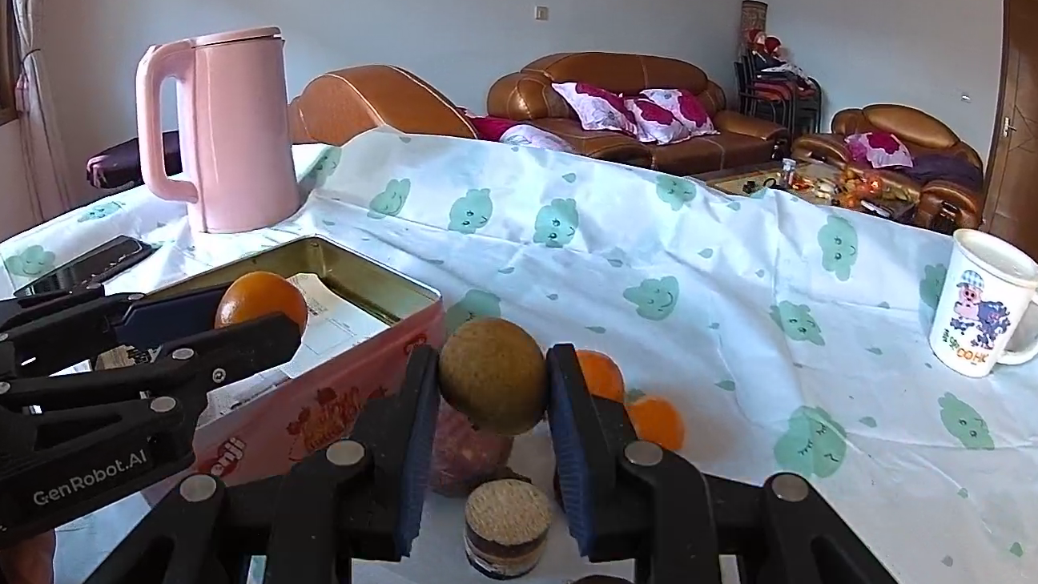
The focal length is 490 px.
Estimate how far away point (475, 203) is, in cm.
51.6
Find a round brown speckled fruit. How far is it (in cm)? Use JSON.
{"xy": [492, 380], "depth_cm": 10.4}
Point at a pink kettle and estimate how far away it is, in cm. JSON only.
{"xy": [239, 184], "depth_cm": 47.2}
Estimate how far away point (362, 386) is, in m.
0.238
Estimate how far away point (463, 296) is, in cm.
36.2
